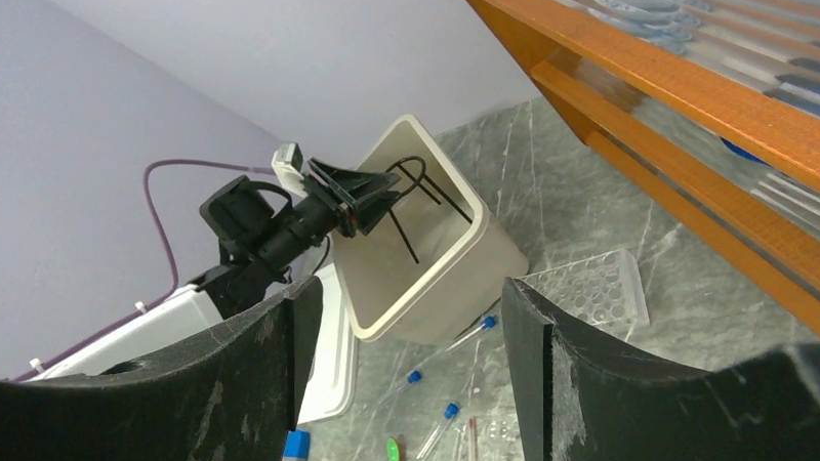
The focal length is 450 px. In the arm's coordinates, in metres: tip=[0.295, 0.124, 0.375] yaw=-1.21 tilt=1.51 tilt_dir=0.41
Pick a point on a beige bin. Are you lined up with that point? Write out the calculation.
Beige bin: pixel (412, 301)
Going straight down, the gripper lands at: (700, 445)
Offset right in the picture ≈ -0.208 m
Offset up in the picture ≈ 0.150 m
Picture right, in the arm's axes = (cos(yaw), sin(yaw)) = (cos(-1.21), sin(-1.21)) = (0.353, -0.936)
Picture up, in the arm's axes = (-sin(yaw), cos(yaw)) = (0.936, 0.353)
Move = offset right × picture right + offset up × picture up = -0.208 × (0.353, -0.936) + 0.150 × (0.936, 0.353) = (0.067, 0.248) m
New position = tip + move = (0.295, 0.124) + (0.067, 0.248) = (0.362, 0.372) m
Length of the move = √(0.067² + 0.248²) = 0.257 m
Lined up (within 0.02 m)? 0.257 ≥ 0.02, so no
